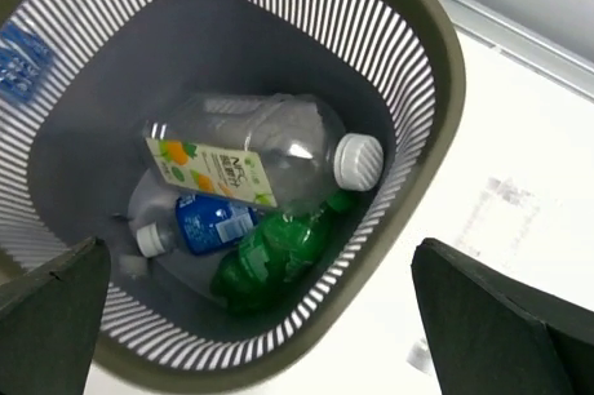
Q: Suppose I mirror this picture across its vertical axis. Would the blue-label bottle at pixel (196, 223) then appear on the right or left?
A: right
Q: Viewing this photo on a small screen that starts at the top and scrolls down, which of the yellow-green-label bottle at pixel (248, 149) or the green bottle at pixel (280, 252) comes into view last?
A: the green bottle
Q: Would a gripper starting at the right edge of the image have more or less risk of hitting the blue-label bottle at pixel (196, 223) than one at the left edge?
A: less
